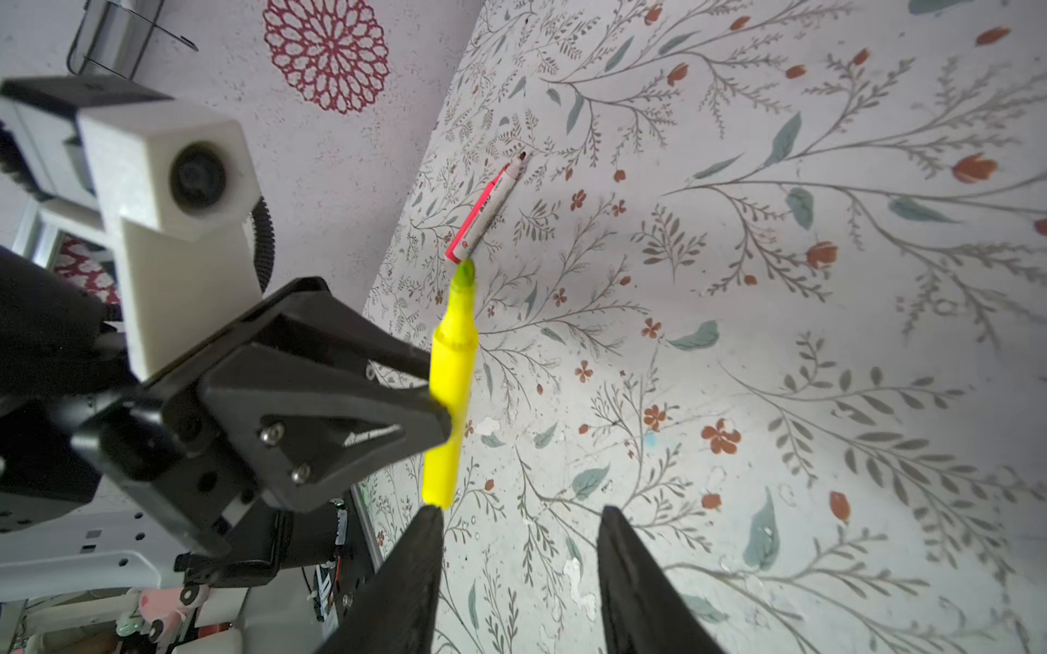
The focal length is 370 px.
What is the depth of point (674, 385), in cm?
20.6
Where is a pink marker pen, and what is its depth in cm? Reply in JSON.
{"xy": [467, 239], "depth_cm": 39.4}
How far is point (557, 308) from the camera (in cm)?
28.9
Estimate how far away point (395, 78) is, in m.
0.613
